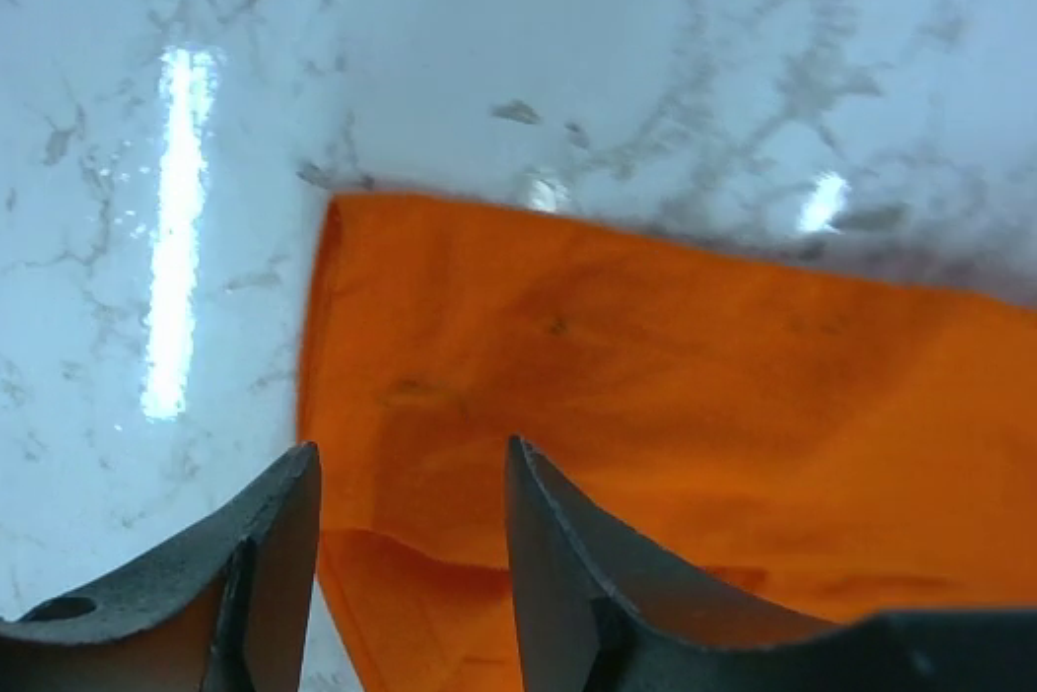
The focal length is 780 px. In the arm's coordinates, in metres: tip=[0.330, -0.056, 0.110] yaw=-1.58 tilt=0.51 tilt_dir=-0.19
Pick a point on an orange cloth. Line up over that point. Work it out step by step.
Orange cloth: pixel (821, 434)
Going straight down, the gripper lands at: (381, 308)
Error right in the picture ≈ 0.135 m
Error up in the picture ≈ -0.040 m
Picture right, in the arm's axes = (cos(yaw), sin(yaw)) = (cos(-1.58), sin(-1.58)) = (-0.009, -1.000)
Picture up, in the arm's axes = (-sin(yaw), cos(yaw)) = (1.000, -0.009)
Move = error right × picture right + error up × picture up = 0.135 × (-0.009, -1.000) + (-0.040) × (1.000, -0.009) = (-0.041, -0.135) m
New position = tip + move = (0.330, -0.056) + (-0.041, -0.135) = (0.289, -0.191) m
Length of the move = √((-0.041)² + (-0.135)²) = 0.141 m
Lined up already (within 0.02 m)? 0.141 ≥ 0.02, so no
